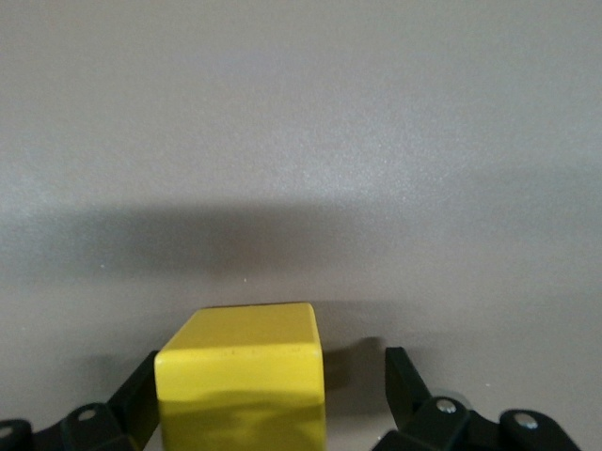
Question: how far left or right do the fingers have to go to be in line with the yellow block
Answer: That's 0.009 metres left.

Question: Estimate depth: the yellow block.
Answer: About 0.108 metres.

